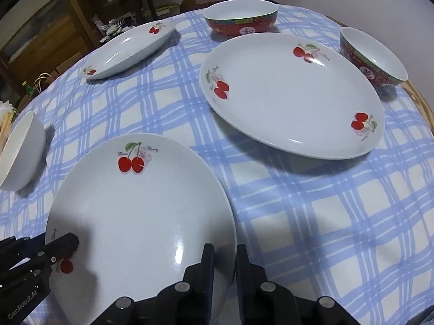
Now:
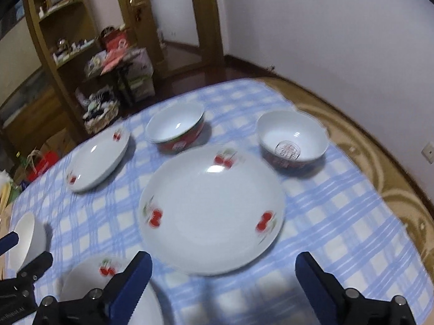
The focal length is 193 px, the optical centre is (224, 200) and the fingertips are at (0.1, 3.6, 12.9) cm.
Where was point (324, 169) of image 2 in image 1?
[397, 99]
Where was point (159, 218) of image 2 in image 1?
[225, 90]
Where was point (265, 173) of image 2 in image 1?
[356, 75]
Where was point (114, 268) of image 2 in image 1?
[144, 157]
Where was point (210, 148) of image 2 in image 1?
[289, 38]
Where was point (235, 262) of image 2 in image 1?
[329, 153]
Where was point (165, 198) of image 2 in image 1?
[232, 72]
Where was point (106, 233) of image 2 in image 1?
[134, 116]
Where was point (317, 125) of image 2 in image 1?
[394, 57]
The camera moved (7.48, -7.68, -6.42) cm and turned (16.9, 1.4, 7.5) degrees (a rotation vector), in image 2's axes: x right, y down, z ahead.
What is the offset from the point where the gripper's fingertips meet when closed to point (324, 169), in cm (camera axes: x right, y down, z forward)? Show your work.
Same point in image 1: (397, 99)
Lens distortion: too large to triangulate
Depth: about 27.8 cm
Right of the camera: about 16.1 cm
Down from the camera: about -5.1 cm
From the fingertips = (right, down, depth) - fingertips = (16.1, -5.1, 27.8) - (0.1, 3.6, 12.9) = (16.0, -8.7, 14.9) cm
Would the fingertips close on that exact spot? no
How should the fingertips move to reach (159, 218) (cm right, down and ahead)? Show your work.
Same point in image 1: (225, 90)
Lens distortion: too large to triangulate
Depth: about 25.3 cm
Right of the camera: about -9.0 cm
Down from the camera: about 2.4 cm
From the fingertips = (right, down, depth) - fingertips = (-9.0, 2.4, 25.3) - (0.1, 3.6, 12.9) = (-9.1, -1.2, 12.4) cm
Would the fingertips close on that exact spot? no
